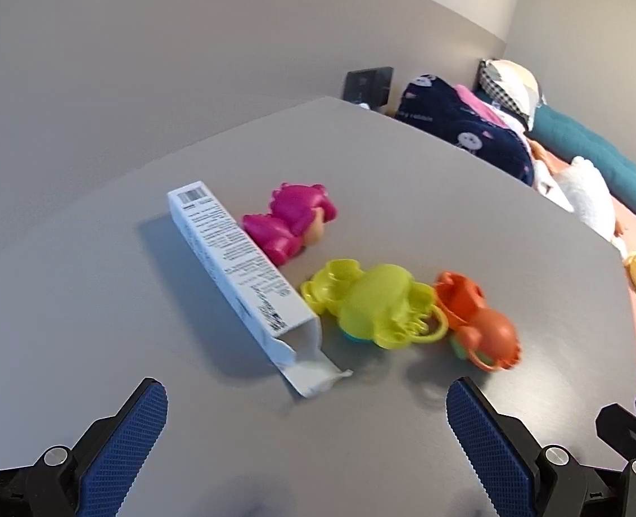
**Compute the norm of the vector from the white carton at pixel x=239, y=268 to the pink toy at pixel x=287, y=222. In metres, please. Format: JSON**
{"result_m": 0.050}

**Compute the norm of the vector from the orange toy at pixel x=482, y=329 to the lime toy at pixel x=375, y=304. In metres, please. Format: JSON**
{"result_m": 0.065}

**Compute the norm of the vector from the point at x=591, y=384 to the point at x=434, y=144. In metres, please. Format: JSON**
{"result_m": 0.346}

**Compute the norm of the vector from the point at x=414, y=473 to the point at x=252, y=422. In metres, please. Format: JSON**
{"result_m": 0.083}

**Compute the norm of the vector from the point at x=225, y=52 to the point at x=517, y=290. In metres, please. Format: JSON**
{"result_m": 0.348}

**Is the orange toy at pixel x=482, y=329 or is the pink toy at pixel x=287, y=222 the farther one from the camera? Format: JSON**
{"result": "pink toy"}

